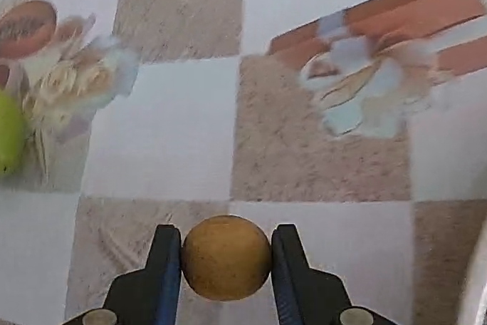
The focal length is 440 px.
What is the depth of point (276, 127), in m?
0.164
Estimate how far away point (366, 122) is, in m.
0.155
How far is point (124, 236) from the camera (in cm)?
16.6
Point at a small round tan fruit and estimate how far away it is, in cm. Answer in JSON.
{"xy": [224, 261], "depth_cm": 11.0}
